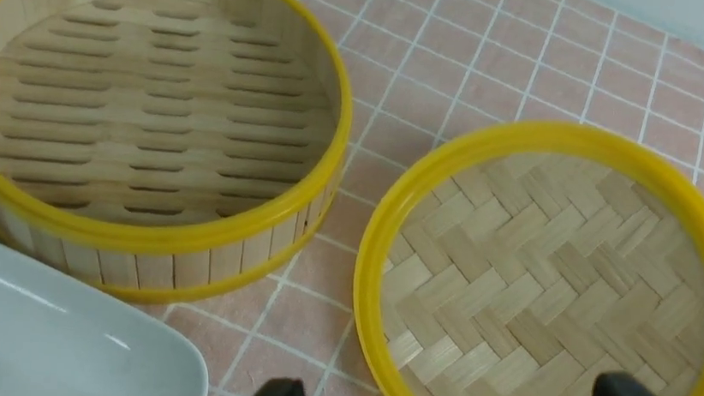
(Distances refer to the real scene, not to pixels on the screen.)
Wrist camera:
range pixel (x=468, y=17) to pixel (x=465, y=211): 22.6 centimetres.
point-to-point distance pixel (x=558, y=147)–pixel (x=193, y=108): 23.6 centimetres.
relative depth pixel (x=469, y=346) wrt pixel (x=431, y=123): -11.5 centimetres.
